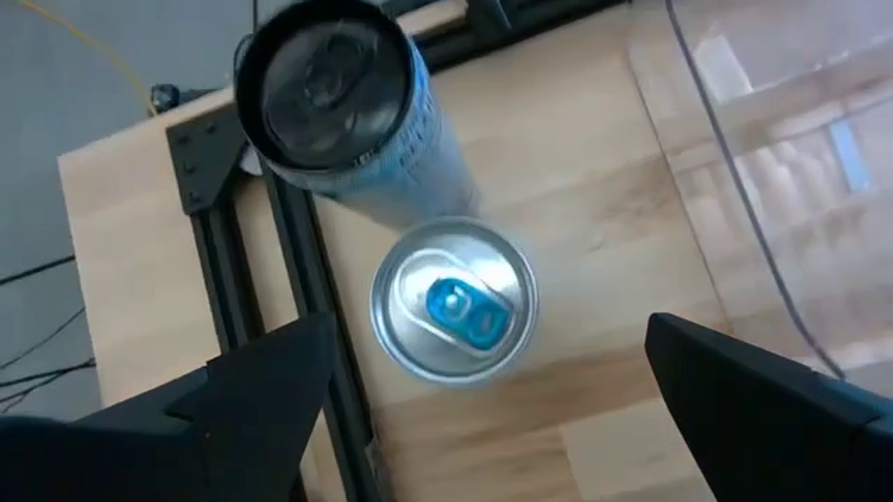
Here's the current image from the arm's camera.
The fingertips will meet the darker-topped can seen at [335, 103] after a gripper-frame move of 4.2 cm left, 5.2 cm up and 3.5 cm forward.
